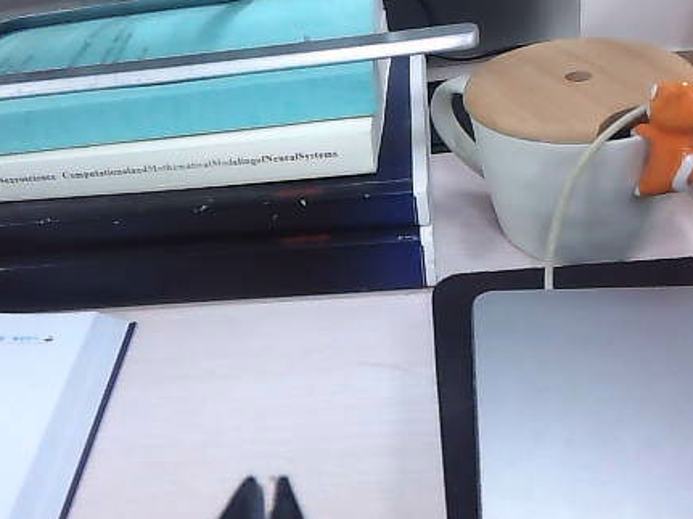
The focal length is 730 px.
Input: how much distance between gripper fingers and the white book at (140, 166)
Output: 28.9 centimetres
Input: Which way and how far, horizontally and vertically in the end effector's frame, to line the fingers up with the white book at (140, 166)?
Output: 9.6 centimetres left / 9.4 centimetres down
